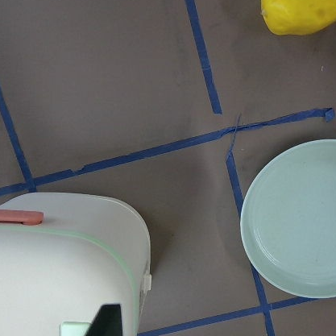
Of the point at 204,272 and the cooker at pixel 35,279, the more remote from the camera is the point at 204,272.
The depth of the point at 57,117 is 18 inches.
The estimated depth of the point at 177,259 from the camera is 19 inches.
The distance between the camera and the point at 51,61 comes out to 18 inches.
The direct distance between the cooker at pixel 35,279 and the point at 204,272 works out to 9 inches.
